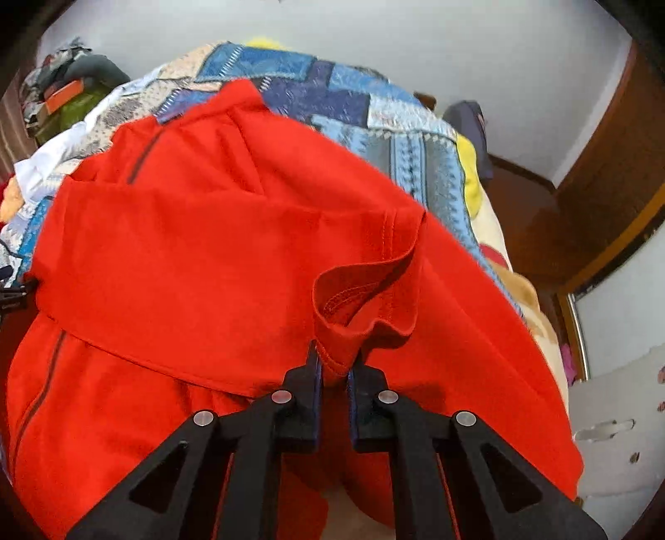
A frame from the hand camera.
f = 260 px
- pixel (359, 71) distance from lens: 42.0 cm
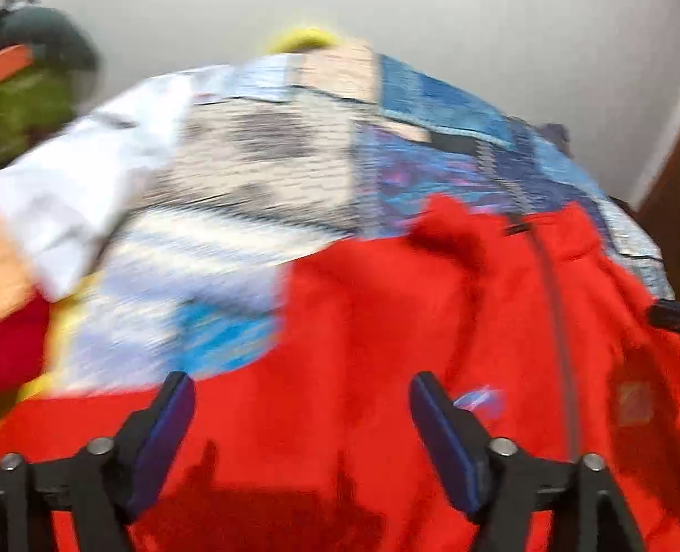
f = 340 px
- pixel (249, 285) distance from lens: 27.7 cm
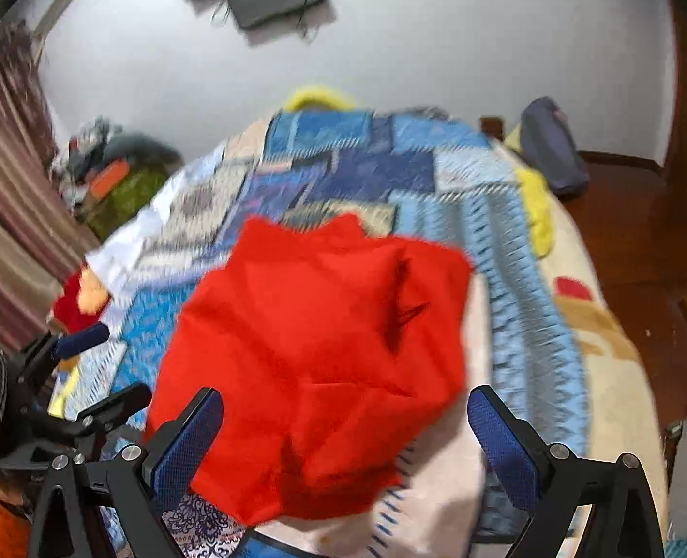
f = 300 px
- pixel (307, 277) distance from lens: 22.8 cm
